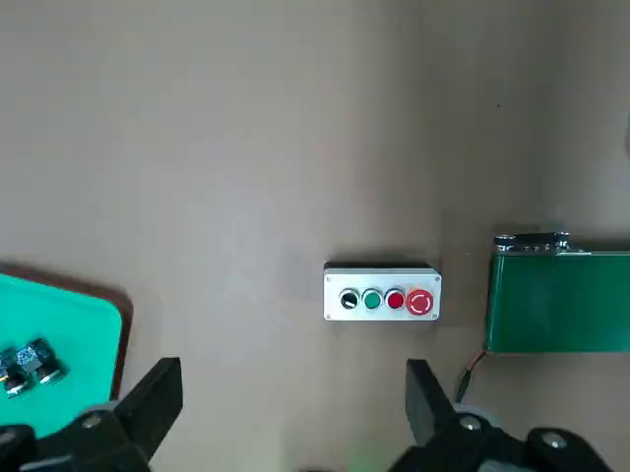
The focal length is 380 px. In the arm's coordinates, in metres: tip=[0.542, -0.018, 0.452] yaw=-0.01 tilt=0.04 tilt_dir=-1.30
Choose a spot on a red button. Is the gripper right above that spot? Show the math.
Red button: pixel (420, 299)
Where the gripper would land: (312, 225)
Gap right in the picture ≈ 0.153 m
Gap up in the picture ≈ -0.096 m
Picture right, in the arm's axes = (cos(yaw), sin(yaw)) = (cos(-0.01), sin(-0.01)) = (1.000, -0.010)
Picture up, in the arm's axes = (-sin(yaw), cos(yaw)) = (0.010, 1.000)
Move = gap right × picture right + gap up × picture up = 0.153 × (1.000, -0.010) + (-0.096) × (0.010, 1.000) = (0.152, -0.098) m
Goal = tip + move = (0.542, -0.018) + (0.152, -0.098) = (0.694, -0.116) m
Length of the move = √(0.152² + (-0.098)²) = 0.181 m
Lined up (within 0.02 m)? 0.181 ≥ 0.02, so no
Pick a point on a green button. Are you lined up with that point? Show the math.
Green button: pixel (372, 299)
Where the gripper would land: (312, 225)
Gap right in the picture ≈ 0.085 m
Gap up in the picture ≈ -0.098 m
Picture right, in the arm's axes = (cos(yaw), sin(yaw)) = (cos(-0.01), sin(-0.01)) = (1.000, -0.010)
Picture up, in the arm's axes = (-sin(yaw), cos(yaw)) = (0.010, 1.000)
Move = gap right × picture right + gap up × picture up = 0.085 × (1.000, -0.010) + (-0.098) × (0.010, 1.000) = (0.084, -0.099) m
Goal = tip + move = (0.542, -0.018) + (0.084, -0.099) = (0.626, -0.117) m
Length of the move = √(0.084² + (-0.099)²) = 0.130 m
Lined up (within 0.02 m)? 0.130 ≥ 0.02, so no
